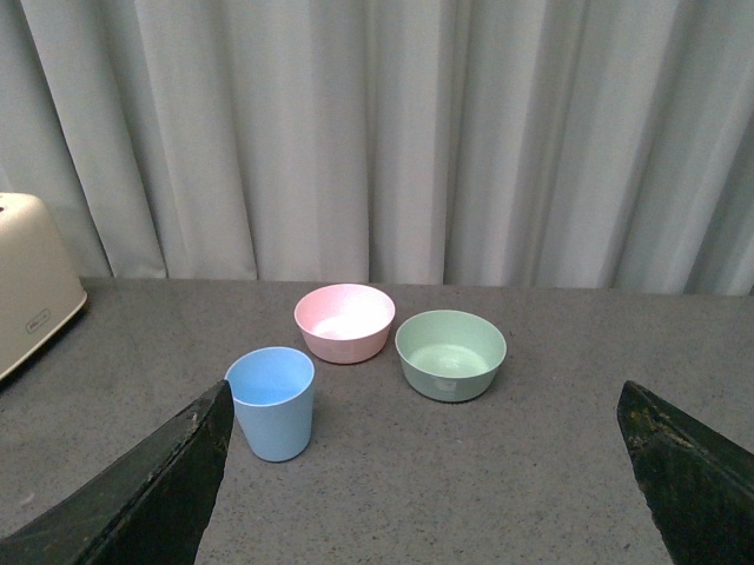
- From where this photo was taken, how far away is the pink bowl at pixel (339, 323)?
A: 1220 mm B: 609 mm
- B: 609 mm
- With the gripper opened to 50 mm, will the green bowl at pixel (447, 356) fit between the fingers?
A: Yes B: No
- B: No
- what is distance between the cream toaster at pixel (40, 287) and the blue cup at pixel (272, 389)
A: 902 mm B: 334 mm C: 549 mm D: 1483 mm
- B: 334 mm
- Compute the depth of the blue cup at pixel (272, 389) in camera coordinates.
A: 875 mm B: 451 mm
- B: 451 mm
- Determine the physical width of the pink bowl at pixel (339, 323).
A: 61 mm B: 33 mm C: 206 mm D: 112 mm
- D: 112 mm
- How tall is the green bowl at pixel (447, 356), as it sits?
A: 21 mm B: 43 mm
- B: 43 mm
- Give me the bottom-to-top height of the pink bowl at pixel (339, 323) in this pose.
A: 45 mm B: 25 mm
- A: 45 mm
